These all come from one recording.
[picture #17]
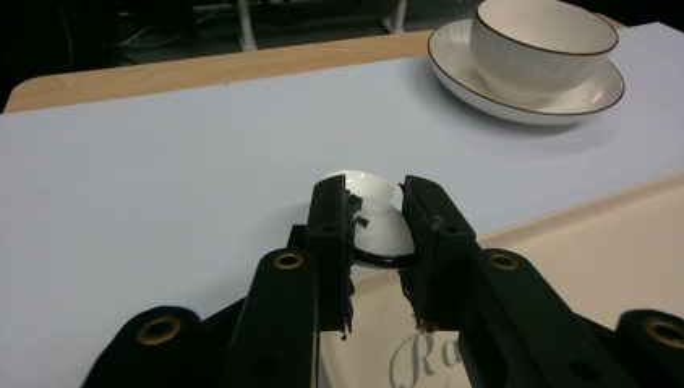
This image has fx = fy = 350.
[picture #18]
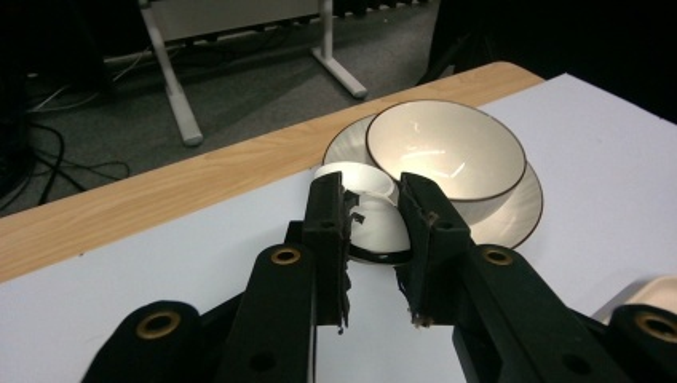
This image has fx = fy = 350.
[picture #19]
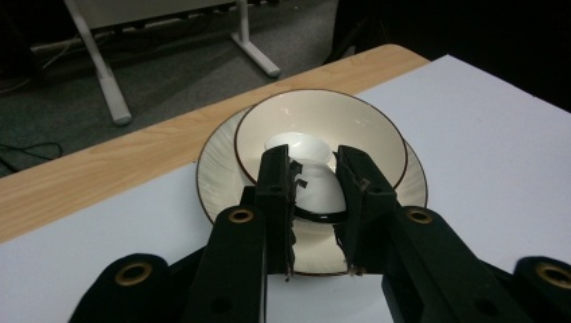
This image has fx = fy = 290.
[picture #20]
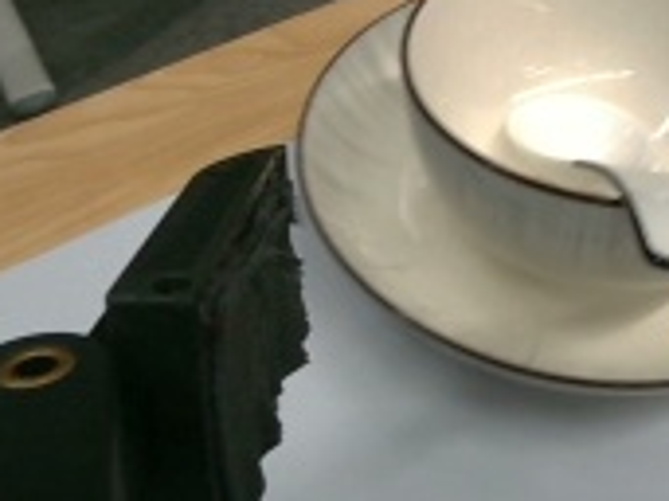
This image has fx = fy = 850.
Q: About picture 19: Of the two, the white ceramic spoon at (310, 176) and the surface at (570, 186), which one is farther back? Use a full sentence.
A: Of the white ceramic spoon at (310, 176) and the surface at (570, 186), the one sitting further away is the surface at (570, 186).
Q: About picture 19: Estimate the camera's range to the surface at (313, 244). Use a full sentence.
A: The z-distance from the camera to the surface at (313, 244) is 208 mm.
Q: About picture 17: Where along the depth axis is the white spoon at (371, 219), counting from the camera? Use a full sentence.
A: The white spoon at (371, 219) sits 105 mm from the camera.
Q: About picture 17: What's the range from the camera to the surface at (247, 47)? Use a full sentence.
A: From the lens, the surface at (247, 47) is about 1570 mm away.
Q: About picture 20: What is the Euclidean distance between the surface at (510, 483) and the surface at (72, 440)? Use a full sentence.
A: The surface at (510, 483) and the surface at (72, 440) sit about 172 mm from each other.
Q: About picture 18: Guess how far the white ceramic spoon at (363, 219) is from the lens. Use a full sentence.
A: Along the camera's viewing axis, the white ceramic spoon at (363, 219) is 103 mm out.
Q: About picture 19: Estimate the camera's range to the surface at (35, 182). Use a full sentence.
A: The distance between the lens and the surface at (35, 182) is 274 mm.
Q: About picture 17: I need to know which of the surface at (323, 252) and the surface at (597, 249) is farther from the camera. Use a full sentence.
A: Between the surface at (597, 249) and the surface at (323, 252), the one that lies farther from the camera is the surface at (597, 249).
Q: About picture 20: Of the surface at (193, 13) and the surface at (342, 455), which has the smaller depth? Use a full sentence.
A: Between the surface at (193, 13) and the surface at (342, 455), the lens is nearest to the surface at (342, 455).
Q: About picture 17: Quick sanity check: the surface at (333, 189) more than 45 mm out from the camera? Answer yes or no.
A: yes
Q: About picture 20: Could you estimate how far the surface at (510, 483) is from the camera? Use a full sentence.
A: The surface at (510, 483) is at a depth of 216 mm.
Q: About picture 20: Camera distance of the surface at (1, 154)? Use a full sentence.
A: The camera sees the surface at (1, 154) at a depth of 350 mm.
